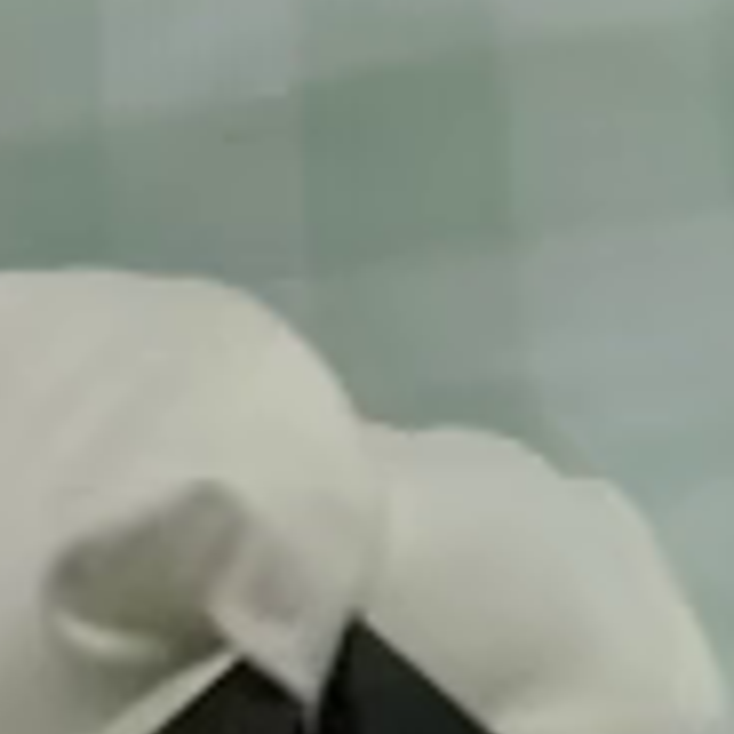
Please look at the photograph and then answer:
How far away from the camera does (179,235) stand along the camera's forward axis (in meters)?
0.333

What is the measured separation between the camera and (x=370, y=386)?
31.8cm

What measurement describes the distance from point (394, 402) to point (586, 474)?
35mm

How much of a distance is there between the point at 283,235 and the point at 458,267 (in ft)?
0.108

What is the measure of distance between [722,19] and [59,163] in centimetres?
12.4

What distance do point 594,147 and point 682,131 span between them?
15mm

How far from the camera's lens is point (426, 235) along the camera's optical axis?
0.322m

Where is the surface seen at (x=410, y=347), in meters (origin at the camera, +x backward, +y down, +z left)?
(-0.318, -0.003, -0.008)

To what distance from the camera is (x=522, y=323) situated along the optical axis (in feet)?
1.030

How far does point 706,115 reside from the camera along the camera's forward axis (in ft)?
1.033

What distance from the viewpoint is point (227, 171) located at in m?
0.333

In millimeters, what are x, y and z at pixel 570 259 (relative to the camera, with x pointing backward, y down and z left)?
(-315, -19, -35)

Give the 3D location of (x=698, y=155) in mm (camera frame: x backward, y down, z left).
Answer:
(-314, -36, -56)

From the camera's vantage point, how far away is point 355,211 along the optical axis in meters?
0.326

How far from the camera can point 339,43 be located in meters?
0.334

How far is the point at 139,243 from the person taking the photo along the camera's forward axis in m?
0.335

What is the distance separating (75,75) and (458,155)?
0.077m
